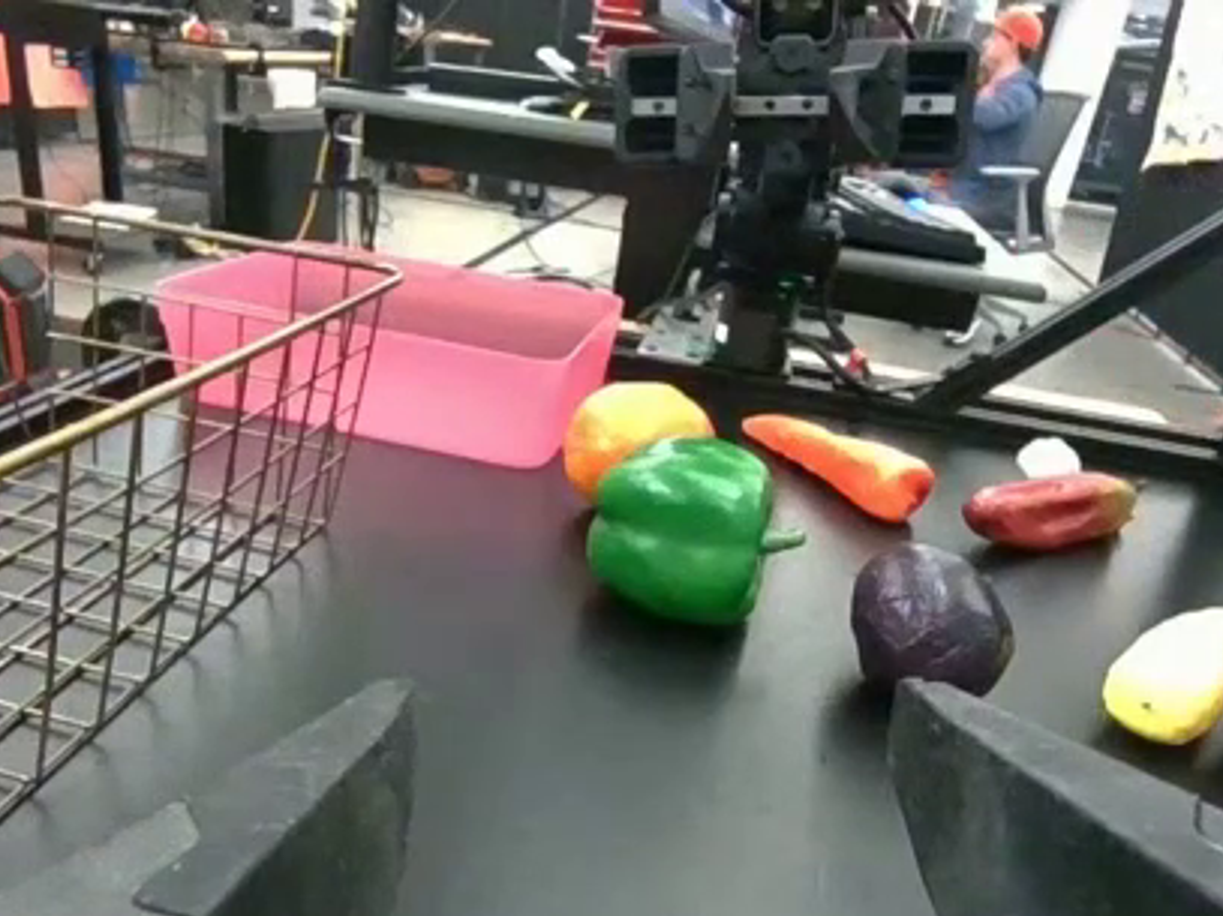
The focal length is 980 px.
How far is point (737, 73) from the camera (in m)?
0.53
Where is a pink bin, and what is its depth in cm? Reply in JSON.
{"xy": [464, 388], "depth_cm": 54.8}
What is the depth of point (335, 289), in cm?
72.4
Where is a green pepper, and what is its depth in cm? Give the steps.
Pixel: (686, 500)
Endpoints: (634, 602), (744, 452)
Span in pixels = sqrt((744 - 634)**2 + (602 - 452)**2) = 186 px
True span ~ 7.9 cm
Distance from the camera = focal length * true span / span in pixels = 980 * 7.9 / 186 = 41.6 cm
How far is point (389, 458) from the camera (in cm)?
55.7
